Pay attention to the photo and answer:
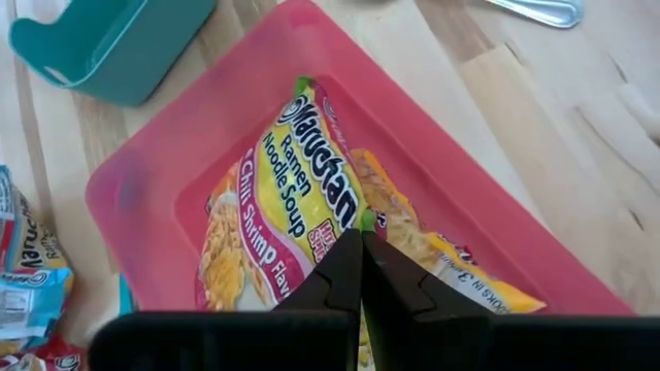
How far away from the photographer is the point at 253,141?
0.870 feet

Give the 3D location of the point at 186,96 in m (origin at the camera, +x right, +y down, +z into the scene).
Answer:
(-0.090, -0.056, 0.208)

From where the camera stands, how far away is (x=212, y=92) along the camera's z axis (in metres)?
0.220

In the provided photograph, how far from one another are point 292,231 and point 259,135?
0.492 ft

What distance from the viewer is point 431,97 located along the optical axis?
23.9cm

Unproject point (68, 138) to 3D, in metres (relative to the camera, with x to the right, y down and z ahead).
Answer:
(-0.243, -0.045, 0.308)

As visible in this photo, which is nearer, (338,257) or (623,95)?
(338,257)

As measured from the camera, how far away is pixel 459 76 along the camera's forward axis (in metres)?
0.237

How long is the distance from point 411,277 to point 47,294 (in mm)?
276

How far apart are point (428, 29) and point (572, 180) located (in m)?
0.144

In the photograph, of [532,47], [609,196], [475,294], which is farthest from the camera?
[532,47]

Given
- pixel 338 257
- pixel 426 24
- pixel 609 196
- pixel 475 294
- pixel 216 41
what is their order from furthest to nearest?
1. pixel 216 41
2. pixel 426 24
3. pixel 609 196
4. pixel 475 294
5. pixel 338 257

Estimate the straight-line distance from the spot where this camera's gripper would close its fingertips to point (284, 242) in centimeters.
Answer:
3.8

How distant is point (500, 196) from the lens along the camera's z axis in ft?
0.710

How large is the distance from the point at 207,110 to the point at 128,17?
0.173 metres

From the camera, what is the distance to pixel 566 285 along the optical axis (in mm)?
199

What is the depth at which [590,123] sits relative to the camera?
21.2 centimetres

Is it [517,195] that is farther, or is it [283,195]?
[517,195]

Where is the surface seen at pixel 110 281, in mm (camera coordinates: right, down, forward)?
(-178, 77, 269)

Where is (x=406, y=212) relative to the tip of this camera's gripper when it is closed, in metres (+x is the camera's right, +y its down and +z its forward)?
(0.023, -0.007, 0.041)

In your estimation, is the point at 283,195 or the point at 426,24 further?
the point at 426,24

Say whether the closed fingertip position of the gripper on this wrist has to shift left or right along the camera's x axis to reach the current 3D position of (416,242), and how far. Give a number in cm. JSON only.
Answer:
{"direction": "right", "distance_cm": 2.6}

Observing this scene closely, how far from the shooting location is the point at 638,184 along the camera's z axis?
0.200 metres

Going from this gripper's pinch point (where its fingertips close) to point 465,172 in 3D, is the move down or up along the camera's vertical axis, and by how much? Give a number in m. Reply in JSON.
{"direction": "up", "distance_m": 0.028}

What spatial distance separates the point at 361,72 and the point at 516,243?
6.07 inches

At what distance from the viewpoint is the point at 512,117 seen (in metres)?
0.224

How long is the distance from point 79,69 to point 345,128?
0.835 ft
